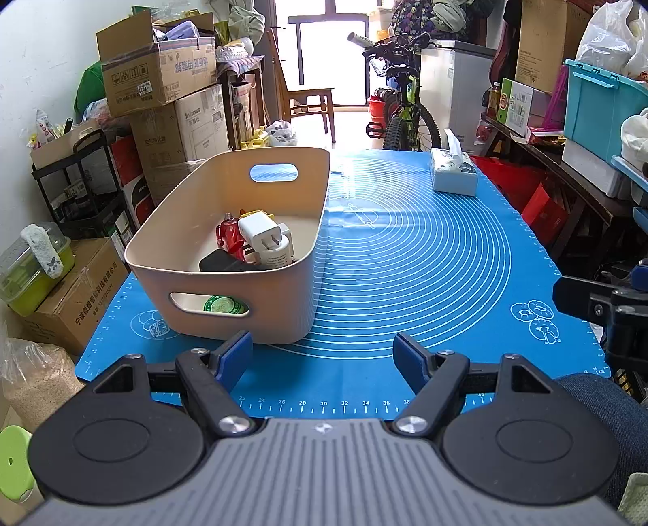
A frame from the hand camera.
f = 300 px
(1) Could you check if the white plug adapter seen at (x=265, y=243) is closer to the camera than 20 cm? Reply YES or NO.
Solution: NO
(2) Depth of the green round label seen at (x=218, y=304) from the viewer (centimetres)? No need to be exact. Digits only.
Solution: 33
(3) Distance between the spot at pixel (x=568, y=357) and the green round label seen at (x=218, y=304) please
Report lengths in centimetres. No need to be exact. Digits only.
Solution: 43
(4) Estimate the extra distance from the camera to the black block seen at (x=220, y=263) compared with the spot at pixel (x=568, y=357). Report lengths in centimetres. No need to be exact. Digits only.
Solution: 12
